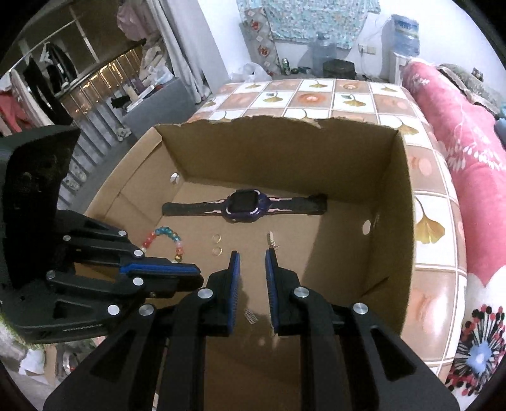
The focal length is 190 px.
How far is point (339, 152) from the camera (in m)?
0.160
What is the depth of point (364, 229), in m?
0.189
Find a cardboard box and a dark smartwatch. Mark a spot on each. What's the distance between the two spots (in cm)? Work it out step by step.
Cardboard box: pixel (357, 163), depth ≈ 15.8 cm
Dark smartwatch: pixel (245, 206), depth ≈ 23.5 cm
Gap across the image ≈ 11.3 cm
Depth gap = 23.5 - 15.8 = 7.7 cm
Total distance = sqrt(gap across the image^2 + depth gap^2) = sqrt(11.3^2 + 7.7^2) = 13.7 cm
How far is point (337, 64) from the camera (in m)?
1.184
